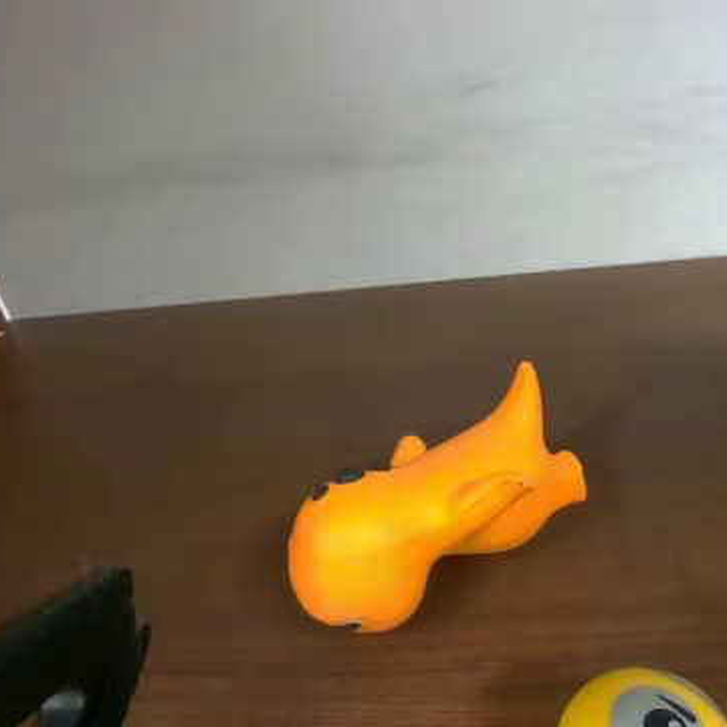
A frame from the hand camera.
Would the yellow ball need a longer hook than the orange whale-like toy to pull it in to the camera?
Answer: No.
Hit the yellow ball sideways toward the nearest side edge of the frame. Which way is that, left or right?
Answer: Right.
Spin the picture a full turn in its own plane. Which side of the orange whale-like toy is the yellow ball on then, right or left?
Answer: Right.
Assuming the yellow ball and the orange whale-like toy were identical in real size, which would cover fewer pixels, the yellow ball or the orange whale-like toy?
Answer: The orange whale-like toy.
